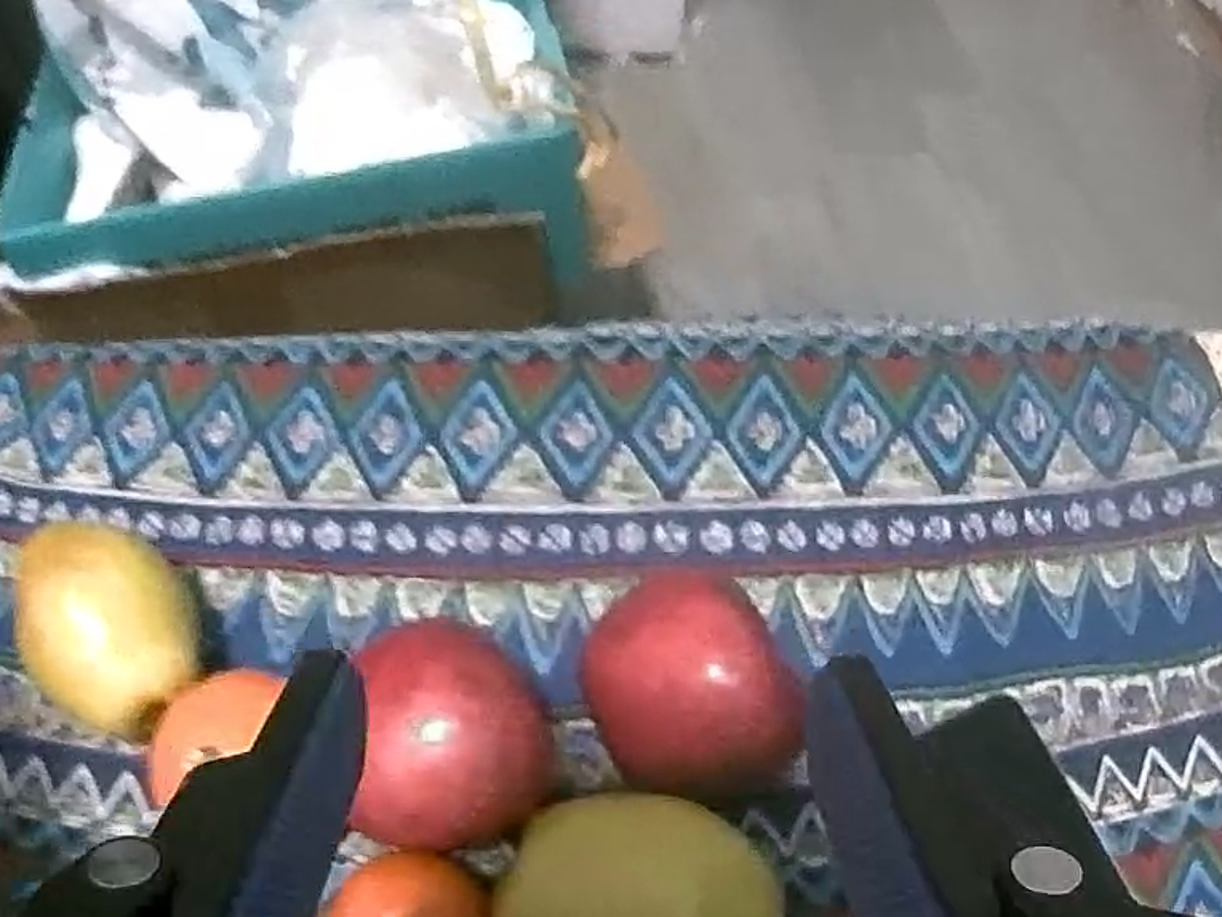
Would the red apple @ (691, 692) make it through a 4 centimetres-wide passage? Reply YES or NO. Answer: NO
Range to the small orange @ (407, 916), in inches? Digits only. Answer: 9.7
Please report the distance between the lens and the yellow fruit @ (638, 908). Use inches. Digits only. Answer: 9.3
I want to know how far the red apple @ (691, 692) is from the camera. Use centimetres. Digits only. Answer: 26.8
